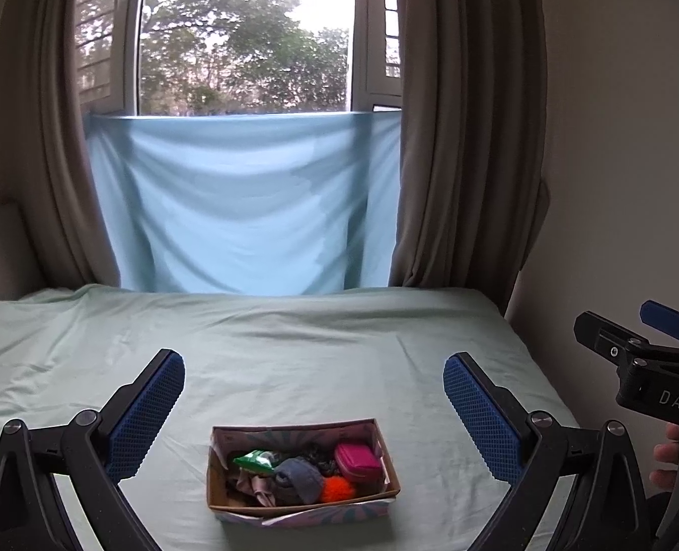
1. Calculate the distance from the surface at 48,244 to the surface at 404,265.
138.1 cm
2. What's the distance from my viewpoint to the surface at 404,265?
103.0 cm
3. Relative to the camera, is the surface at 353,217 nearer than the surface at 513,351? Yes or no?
No
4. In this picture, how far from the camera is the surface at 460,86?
73.6 cm
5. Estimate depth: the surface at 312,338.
86.6 cm
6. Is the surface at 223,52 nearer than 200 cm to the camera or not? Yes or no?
Yes
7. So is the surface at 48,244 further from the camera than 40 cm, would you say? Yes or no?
Yes
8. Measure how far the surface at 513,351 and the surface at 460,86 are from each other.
81.4 cm
